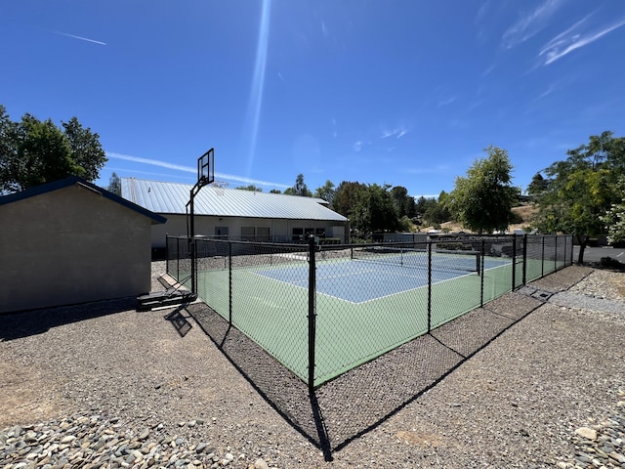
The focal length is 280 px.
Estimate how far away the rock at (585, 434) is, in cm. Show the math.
Edge pixels: (575, 429), (597, 437)
Real size: about 23.6 cm
Size in the image = sqrt((597 - 575)^2 + (437 - 429)^2) = 23 px
Distance from the camera = focal length * real size / size in the image = 280 * 23.6 / 23 = 287.3 cm
